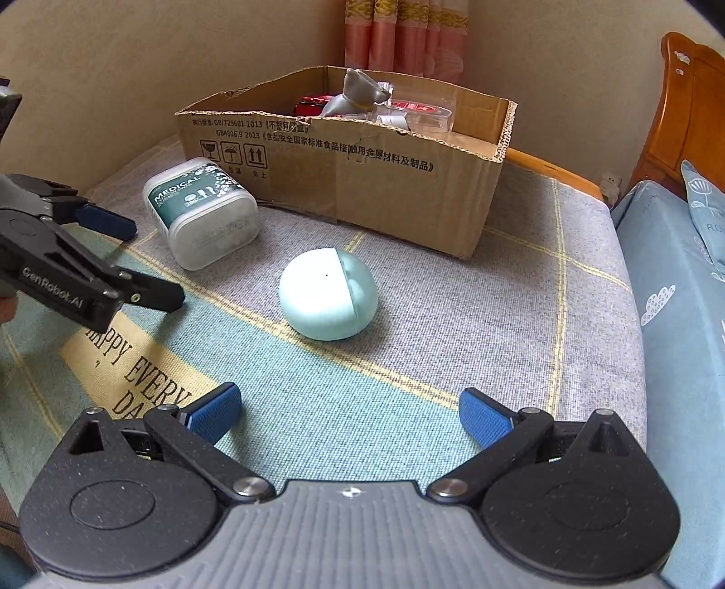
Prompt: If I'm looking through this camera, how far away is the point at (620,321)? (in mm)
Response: It's roughly 188 mm from the lens.

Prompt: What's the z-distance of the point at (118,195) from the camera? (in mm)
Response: Its depth is about 272 mm.

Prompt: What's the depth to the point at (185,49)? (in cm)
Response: 32.3 cm or so.

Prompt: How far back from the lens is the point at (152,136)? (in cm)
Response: 36.0 cm from the camera.

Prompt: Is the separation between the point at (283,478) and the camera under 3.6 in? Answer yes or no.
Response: no

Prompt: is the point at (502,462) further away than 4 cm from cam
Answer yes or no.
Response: yes

